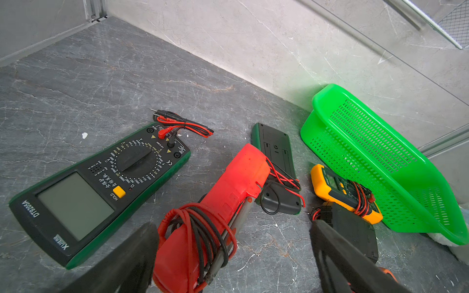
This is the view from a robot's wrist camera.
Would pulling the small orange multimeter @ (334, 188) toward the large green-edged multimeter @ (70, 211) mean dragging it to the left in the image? yes
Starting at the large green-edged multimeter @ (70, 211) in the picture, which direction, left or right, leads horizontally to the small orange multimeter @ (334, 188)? right
